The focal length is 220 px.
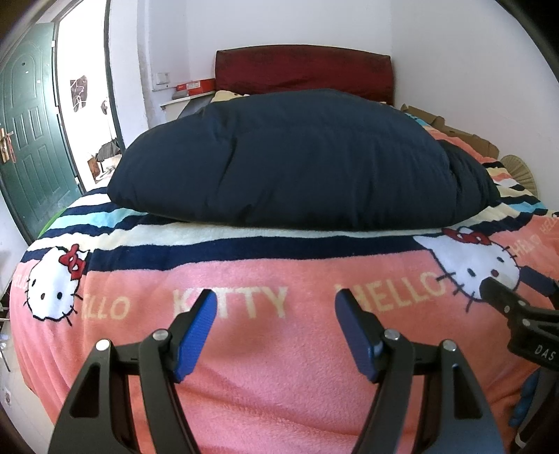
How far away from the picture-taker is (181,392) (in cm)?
9.9

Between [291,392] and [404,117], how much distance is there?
300 mm

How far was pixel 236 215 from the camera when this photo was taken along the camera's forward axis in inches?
7.81

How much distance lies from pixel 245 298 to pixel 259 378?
63mm

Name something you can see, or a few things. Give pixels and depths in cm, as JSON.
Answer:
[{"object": "navy padded garment", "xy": [293, 157], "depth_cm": 17.6}]

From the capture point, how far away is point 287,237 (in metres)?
0.21

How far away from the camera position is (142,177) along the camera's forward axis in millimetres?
165

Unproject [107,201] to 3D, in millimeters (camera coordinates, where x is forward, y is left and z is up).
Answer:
(351, 366, 72)

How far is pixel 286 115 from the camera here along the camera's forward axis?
0.566 ft

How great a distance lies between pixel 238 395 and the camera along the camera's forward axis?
0.328ft

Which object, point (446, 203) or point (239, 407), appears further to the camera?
point (446, 203)

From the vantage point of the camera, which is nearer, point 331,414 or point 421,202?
point 331,414

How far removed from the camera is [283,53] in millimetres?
1215

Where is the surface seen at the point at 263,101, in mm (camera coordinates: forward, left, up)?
(175, 13, 127)

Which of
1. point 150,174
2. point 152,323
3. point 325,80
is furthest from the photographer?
point 325,80

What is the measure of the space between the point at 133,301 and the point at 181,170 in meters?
0.13

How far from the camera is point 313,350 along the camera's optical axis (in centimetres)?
12.2

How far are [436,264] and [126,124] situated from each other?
163.5 cm
